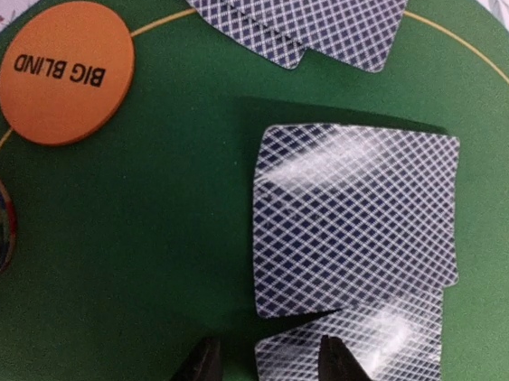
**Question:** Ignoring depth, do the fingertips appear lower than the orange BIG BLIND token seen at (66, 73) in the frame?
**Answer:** Yes.

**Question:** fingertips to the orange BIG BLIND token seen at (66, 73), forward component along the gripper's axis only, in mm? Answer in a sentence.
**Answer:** The forward distance from the fingertips along the tool axis to the orange BIG BLIND token seen at (66, 73) is 21 mm.

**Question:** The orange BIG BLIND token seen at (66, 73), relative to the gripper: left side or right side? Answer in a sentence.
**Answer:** With the gripper as reference, the orange BIG BLIND token seen at (66, 73) sits to the left.

